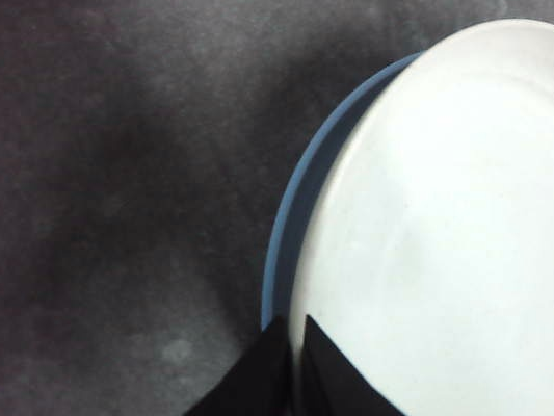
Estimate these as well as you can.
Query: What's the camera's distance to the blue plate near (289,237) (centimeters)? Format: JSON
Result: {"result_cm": 13.2}
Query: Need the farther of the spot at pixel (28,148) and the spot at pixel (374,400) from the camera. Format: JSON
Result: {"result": "spot at pixel (28,148)"}
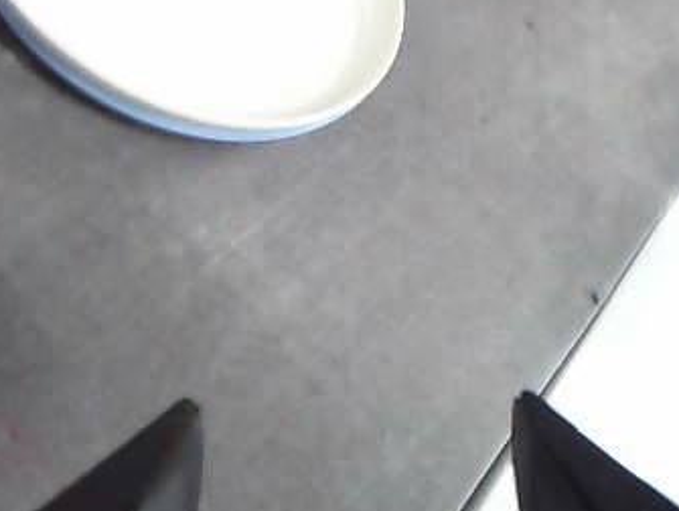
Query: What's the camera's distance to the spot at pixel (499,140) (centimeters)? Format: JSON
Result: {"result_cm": 47.6}
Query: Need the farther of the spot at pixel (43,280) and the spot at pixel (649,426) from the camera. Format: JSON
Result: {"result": "spot at pixel (649,426)"}
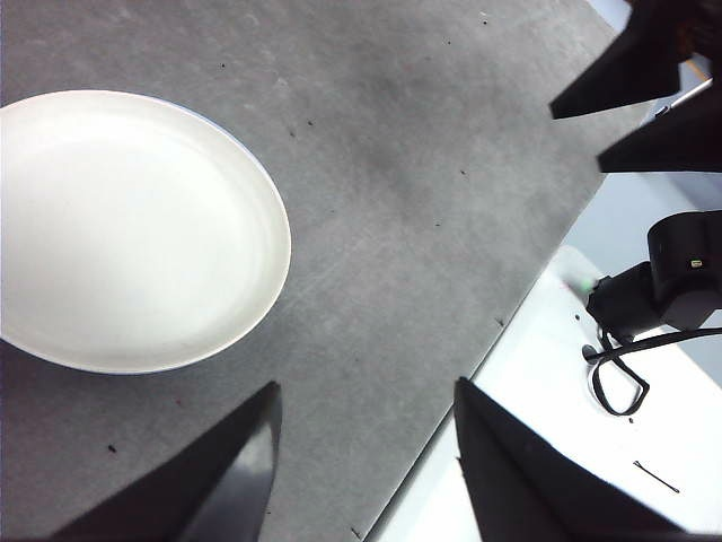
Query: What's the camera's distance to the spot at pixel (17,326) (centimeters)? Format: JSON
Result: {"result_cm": 27.6}
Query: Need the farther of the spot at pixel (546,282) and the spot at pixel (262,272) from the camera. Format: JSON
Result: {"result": "spot at pixel (546,282)"}
